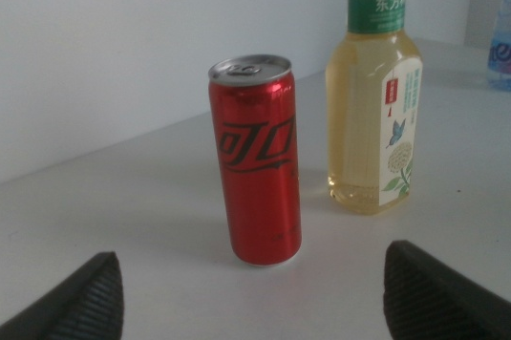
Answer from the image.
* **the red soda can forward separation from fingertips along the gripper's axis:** 16 cm.
